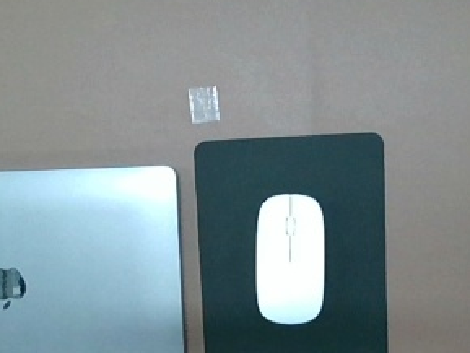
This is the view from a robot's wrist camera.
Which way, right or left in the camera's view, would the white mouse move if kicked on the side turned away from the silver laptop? Left
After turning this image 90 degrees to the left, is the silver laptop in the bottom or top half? Bottom
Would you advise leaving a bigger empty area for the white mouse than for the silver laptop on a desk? No
